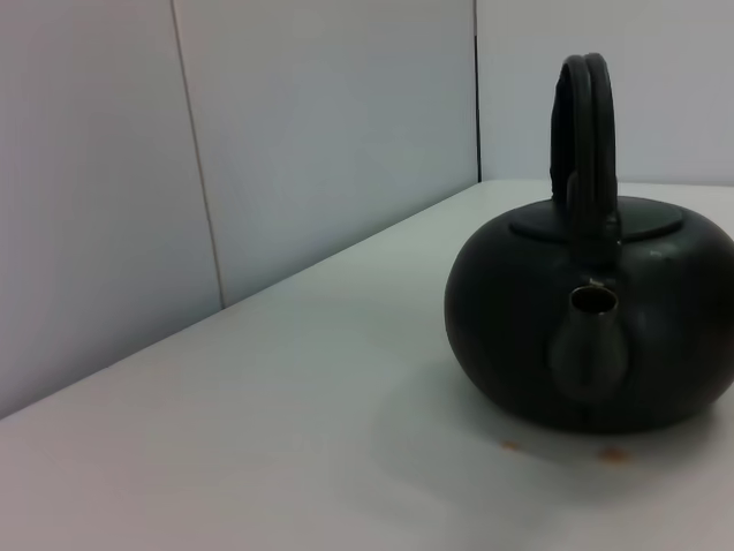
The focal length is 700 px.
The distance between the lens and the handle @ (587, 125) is 27 cm.
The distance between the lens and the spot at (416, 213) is 72 cm.
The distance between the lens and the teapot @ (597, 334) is 24 cm.
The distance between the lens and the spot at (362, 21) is 61 cm.
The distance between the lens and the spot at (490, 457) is 30 cm.
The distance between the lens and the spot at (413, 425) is 33 cm.
